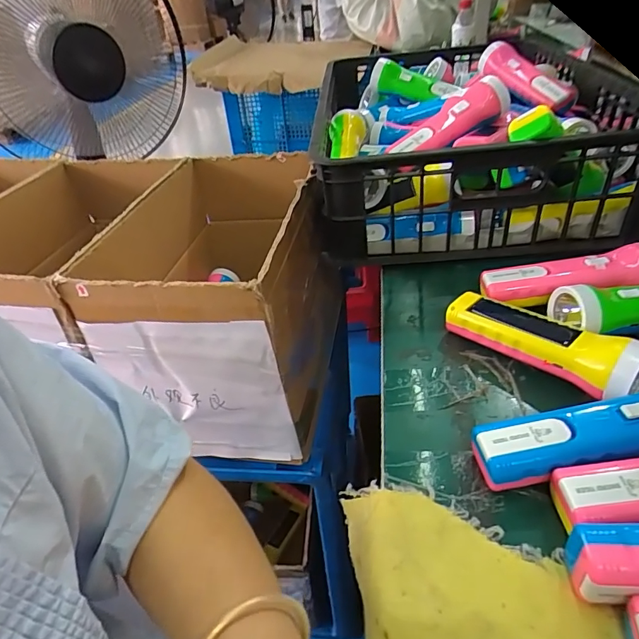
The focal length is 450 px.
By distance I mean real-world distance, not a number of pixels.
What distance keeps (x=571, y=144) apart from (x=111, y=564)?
510 mm

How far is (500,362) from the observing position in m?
0.405

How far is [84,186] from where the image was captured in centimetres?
75.2

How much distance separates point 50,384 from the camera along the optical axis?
0.716 ft

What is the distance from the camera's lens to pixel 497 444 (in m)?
0.306

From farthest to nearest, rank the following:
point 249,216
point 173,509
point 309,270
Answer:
point 249,216
point 309,270
point 173,509

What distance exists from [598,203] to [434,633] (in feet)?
1.457

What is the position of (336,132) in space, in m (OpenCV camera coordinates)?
(0.023, -0.261, 0.633)

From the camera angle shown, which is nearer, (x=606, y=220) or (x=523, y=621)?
(x=523, y=621)

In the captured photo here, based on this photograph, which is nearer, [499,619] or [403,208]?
[499,619]

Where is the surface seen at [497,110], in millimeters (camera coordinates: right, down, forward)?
(214, -251, 547)

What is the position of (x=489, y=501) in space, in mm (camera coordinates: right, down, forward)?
(115, 124, 310)

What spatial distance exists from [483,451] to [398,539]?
0.081 m

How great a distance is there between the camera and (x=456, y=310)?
0.429 m

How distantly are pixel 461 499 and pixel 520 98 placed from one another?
0.564 m

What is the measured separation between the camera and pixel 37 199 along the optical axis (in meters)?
0.775

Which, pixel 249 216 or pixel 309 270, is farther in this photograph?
pixel 249 216

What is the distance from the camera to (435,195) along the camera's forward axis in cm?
54.8

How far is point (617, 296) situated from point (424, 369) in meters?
0.176

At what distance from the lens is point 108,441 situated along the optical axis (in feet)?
0.798

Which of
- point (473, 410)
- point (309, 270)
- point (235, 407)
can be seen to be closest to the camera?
point (473, 410)

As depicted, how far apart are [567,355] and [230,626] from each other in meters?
0.299

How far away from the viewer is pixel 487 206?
19.49 inches
